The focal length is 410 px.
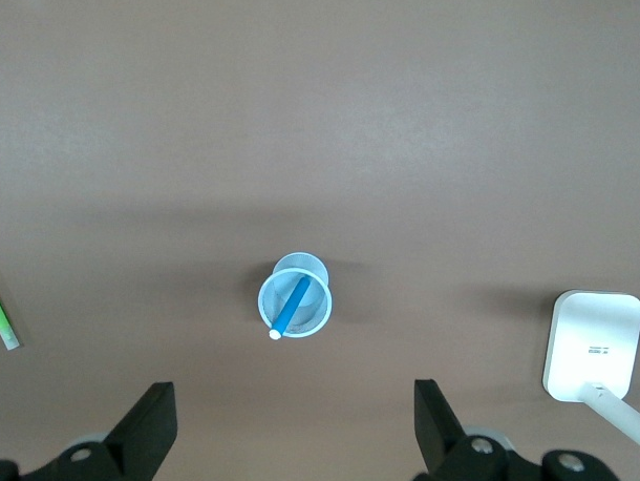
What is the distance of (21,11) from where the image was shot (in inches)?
21.12

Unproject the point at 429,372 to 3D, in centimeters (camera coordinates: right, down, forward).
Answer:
(16.6, 19.9, 61.2)

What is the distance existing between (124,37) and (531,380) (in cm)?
76.0

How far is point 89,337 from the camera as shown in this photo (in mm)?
618

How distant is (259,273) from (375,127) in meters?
0.262

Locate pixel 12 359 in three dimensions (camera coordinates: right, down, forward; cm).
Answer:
(-48.0, 18.6, 62.9)

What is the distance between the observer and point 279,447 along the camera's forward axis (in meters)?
0.642

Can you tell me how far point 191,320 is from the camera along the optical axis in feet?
1.996

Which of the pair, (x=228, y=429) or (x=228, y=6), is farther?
(x=228, y=429)

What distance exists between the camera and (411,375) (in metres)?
0.614

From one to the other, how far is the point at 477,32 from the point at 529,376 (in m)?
0.497

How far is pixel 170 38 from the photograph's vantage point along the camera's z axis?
53.7 centimetres

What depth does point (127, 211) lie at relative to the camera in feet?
1.908

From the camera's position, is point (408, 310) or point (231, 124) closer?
point (231, 124)

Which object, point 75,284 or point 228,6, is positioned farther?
point 75,284

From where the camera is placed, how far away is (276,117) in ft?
1.810

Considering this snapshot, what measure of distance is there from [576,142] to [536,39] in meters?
0.146

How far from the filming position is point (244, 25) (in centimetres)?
53.2

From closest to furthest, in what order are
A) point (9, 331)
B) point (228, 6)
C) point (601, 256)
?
point (228, 6), point (601, 256), point (9, 331)

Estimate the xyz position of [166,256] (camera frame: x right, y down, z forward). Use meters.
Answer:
(-0.224, 0.024, 0.592)

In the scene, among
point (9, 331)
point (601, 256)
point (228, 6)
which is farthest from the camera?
point (9, 331)

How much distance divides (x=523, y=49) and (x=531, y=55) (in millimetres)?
13

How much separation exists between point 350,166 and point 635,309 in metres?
0.456
